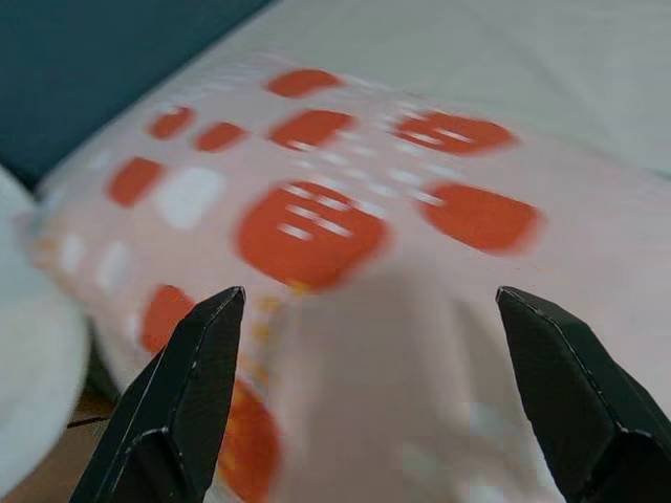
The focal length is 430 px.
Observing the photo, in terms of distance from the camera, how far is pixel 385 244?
0.184 meters

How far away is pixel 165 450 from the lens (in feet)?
0.224

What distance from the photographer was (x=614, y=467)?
70 mm

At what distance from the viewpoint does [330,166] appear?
0.785 feet

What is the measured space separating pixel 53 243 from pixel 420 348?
0.302 metres

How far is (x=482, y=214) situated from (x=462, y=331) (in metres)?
0.062

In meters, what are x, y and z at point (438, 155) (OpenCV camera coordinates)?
(0.054, -0.048, 0.226)

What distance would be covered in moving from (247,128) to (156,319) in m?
0.143

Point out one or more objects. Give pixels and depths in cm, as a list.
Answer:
- patterned cloth (316, 232): 20.4 cm

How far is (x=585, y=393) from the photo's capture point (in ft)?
0.242

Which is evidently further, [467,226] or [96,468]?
[467,226]

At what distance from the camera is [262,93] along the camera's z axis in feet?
1.101

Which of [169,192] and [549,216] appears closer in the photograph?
[549,216]

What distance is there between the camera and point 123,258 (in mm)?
258

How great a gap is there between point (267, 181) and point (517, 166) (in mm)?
133

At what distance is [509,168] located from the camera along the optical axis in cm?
20.6

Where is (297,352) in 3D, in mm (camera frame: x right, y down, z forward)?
(-15, 41, 164)
